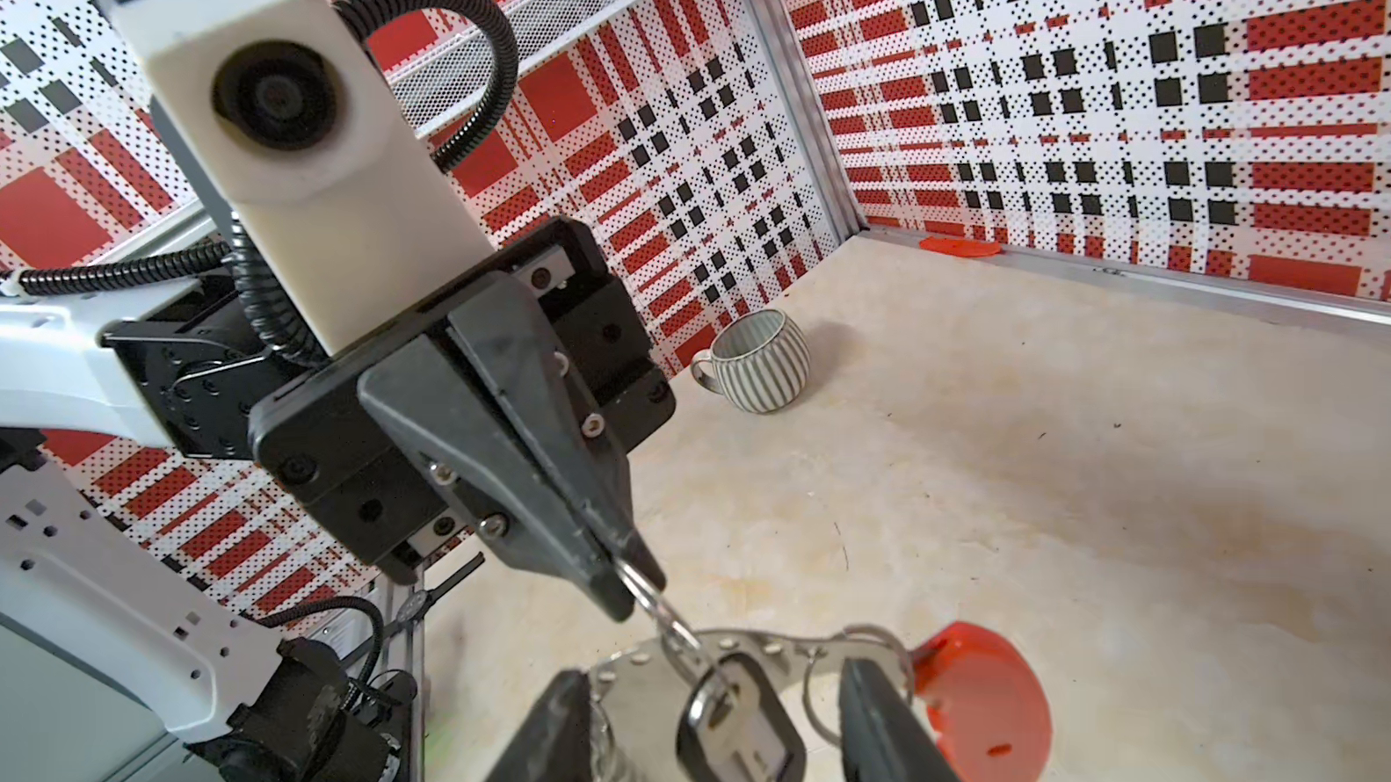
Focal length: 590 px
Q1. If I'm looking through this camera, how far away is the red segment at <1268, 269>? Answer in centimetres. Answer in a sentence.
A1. The distance from the camera to the red segment at <1268, 269> is 47.6 cm.

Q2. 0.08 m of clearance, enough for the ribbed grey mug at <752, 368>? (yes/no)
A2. no

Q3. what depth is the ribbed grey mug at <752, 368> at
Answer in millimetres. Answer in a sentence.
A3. The camera sees the ribbed grey mug at <752, 368> at a depth of 585 mm.

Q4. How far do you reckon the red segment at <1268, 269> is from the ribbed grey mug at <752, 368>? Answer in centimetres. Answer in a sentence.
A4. distance from the red segment at <1268, 269> to the ribbed grey mug at <752, 368> is roughly 42.9 cm

